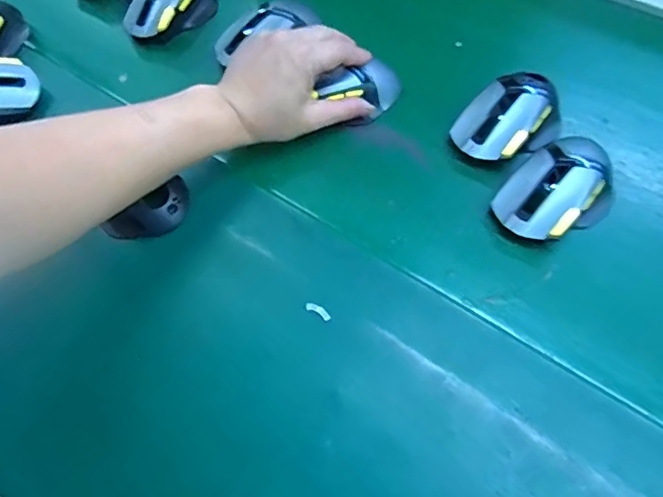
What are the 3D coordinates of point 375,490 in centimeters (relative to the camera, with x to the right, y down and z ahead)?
(2.9, 16.0, 33.7)

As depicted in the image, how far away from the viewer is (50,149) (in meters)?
0.330

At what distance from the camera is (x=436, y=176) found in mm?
452

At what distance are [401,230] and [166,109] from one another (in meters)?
0.208

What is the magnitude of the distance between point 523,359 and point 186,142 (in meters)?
0.301

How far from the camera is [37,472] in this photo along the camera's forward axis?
336mm

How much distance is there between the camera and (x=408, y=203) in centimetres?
43.8

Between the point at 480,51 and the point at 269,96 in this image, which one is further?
the point at 480,51

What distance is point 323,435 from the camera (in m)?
0.360

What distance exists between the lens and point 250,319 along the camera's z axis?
39.7cm

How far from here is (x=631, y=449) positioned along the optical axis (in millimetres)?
338

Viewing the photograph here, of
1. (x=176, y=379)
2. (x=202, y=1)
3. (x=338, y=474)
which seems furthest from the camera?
(x=202, y=1)

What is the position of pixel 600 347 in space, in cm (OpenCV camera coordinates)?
(20.1, 7.4, 38.1)

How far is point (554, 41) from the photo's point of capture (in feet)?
1.968

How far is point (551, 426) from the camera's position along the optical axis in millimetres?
343

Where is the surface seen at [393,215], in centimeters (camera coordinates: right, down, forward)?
(5.3, -2.8, 43.4)

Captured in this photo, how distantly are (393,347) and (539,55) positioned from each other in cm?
43.5

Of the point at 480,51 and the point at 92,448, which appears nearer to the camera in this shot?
the point at 92,448

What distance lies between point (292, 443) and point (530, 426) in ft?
0.536

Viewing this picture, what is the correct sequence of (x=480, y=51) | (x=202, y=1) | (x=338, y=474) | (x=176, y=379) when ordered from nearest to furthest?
(x=338, y=474) → (x=176, y=379) → (x=202, y=1) → (x=480, y=51)

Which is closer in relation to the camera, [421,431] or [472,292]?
[421,431]

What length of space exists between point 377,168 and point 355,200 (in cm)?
4.0

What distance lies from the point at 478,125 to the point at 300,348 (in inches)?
9.75
